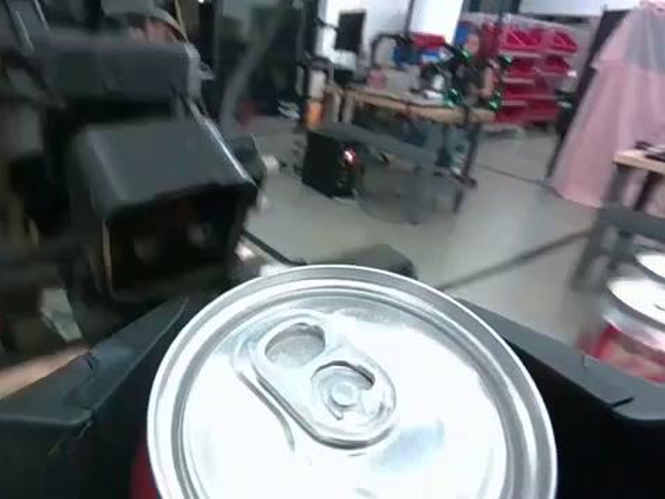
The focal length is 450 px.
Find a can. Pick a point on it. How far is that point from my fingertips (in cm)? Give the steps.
Where the fingertips would meet: at (331, 321), depth ≈ 10.9 cm
Can: at (342, 390), depth ≈ 6.7 cm
Ahead = object depth - fingertip depth = 6.7 - 10.9 = -4.2 cm
Right of the fingertips ≈ -0.2 cm
Down from the fingertips ≈ 0.3 cm
Distance = √(ahead² + right² + down²) = √((-4.2)² + (-0.2)² + 0.3²) = 4.2 cm
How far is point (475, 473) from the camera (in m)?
0.061
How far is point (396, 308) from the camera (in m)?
0.078
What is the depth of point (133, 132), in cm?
13.4
